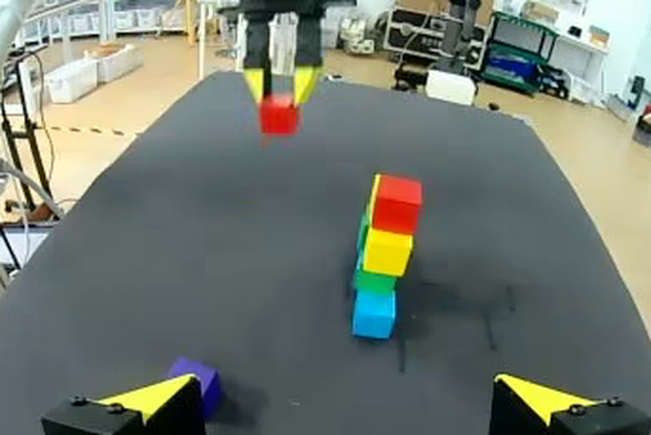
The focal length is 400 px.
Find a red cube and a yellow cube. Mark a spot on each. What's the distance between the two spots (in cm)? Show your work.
Red cube: at (397, 202), depth ≈ 27.3 cm
Yellow cube: at (390, 249), depth ≈ 28.8 cm
Difference in the image plane ≈ 3.3 cm
Depth difference = 28.8 - 27.3 = 1.5 cm
Total distance = sqrt(difference in the image plane^2 + depth difference^2) = sqrt(3.3^2 + 1.5^2) = 3.6 cm
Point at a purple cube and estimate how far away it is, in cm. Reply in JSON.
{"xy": [211, 392], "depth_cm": 24.0}
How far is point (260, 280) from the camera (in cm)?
35.3
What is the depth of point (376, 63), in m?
3.57
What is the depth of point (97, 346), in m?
0.27
